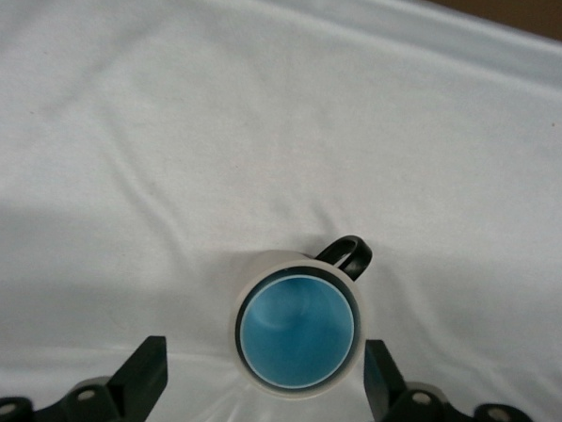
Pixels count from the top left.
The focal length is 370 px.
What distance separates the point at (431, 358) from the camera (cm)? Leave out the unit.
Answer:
34.2
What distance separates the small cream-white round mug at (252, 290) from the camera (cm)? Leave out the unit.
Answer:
23.1
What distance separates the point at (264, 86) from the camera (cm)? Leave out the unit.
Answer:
31.5
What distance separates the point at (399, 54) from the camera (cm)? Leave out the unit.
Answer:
33.3
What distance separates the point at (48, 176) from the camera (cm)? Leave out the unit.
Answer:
28.9
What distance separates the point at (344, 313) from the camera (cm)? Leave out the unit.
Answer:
24.8
